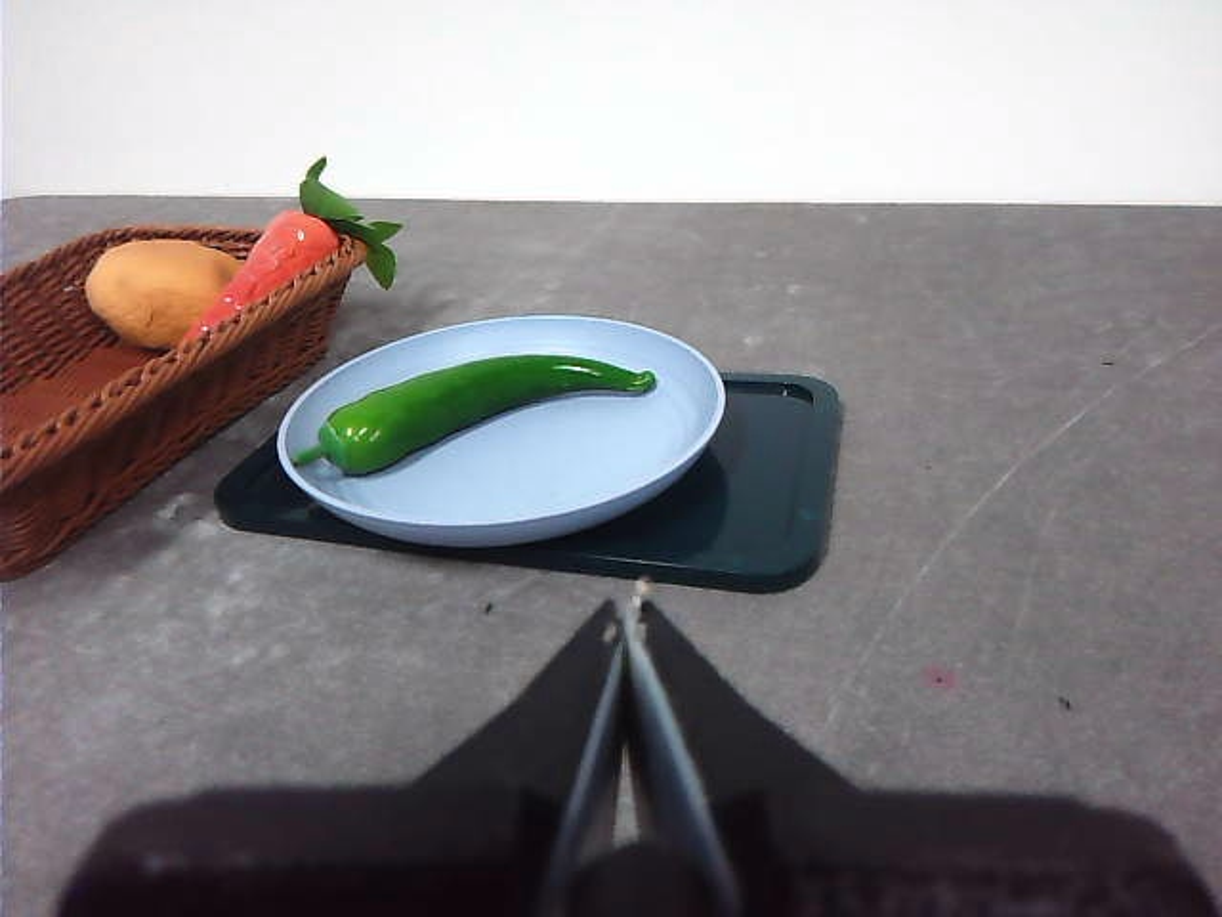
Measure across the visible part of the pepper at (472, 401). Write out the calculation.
Physical size ≈ 15.5 cm
Edges: (293, 455), (604, 362)
Size in pixels = sqrt((604 - 293)^2 + (455 - 362)^2) = 325 px
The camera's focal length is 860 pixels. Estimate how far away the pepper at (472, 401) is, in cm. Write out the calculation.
Distance from the camera = focal length * physical size / size in pixels = 860 * 15.5 / 325 = 41.0 cm
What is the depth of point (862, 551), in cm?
33.1
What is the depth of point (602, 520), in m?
0.329
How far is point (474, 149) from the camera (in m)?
0.740
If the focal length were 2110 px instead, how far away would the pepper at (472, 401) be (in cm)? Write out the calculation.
Distance from the camera = focal length * physical size / size in pixels = 2110 * 15.5 / 325 = 100.6 cm
